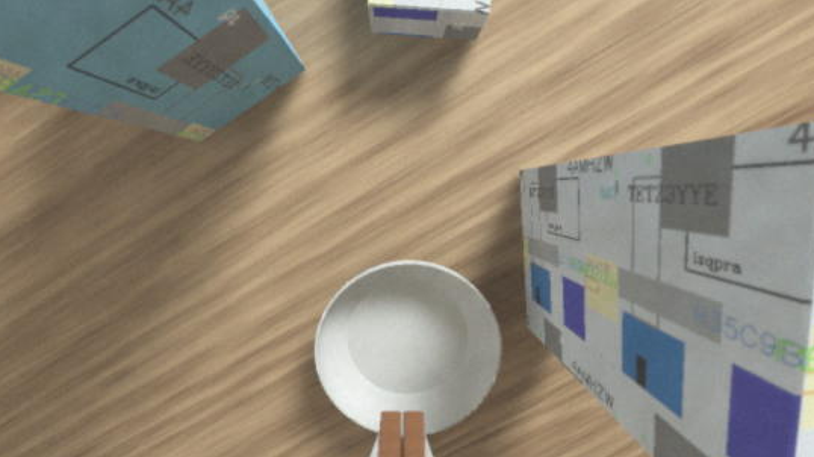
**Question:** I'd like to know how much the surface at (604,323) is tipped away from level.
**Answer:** 90°.

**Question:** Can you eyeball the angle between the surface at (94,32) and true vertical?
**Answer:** 0°.

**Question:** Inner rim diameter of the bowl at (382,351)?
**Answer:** 4 inches.

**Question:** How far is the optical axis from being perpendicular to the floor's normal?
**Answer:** 84°.

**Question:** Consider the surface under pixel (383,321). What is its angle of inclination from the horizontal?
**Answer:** 0°.

